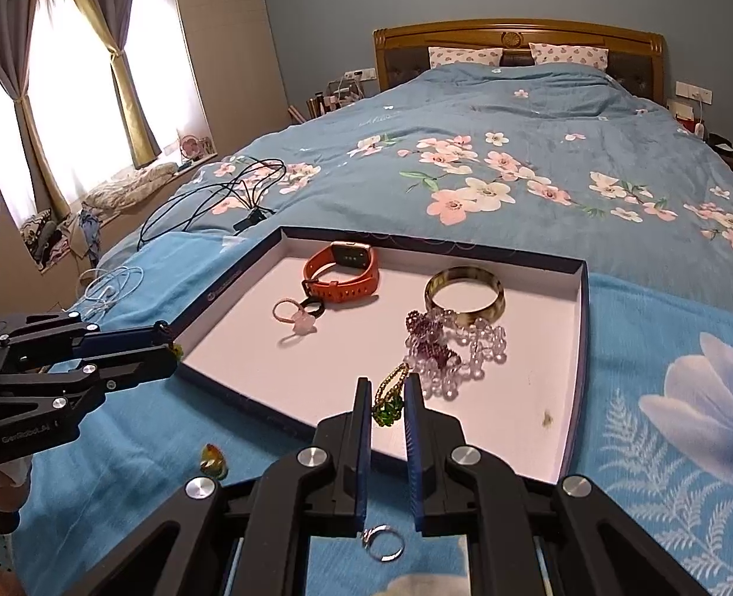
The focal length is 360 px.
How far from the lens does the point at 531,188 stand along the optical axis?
1.864ft

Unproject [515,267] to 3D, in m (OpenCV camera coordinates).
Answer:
(0.118, -0.025, 0.269)

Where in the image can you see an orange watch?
(345, 275)

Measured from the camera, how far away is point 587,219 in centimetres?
46.7

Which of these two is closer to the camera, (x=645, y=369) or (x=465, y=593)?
(x=465, y=593)

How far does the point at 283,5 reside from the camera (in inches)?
81.41

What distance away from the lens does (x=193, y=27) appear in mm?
1723

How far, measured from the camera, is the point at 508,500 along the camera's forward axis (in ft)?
0.20

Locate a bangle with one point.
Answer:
[464,295]

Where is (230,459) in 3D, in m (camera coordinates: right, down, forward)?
(-0.087, 0.101, 0.202)

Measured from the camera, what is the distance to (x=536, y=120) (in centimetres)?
98.9

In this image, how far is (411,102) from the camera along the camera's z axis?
1.40 metres

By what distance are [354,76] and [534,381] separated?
2618mm

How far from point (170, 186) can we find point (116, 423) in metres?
2.22

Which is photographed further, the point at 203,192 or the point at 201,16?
the point at 201,16

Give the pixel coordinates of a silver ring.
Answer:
[383,543]

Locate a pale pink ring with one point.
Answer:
(298, 316)

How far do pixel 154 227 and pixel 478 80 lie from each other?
157.2 centimetres

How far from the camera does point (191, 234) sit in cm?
49.7

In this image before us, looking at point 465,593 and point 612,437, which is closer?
point 465,593

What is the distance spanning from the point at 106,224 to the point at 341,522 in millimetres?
2280
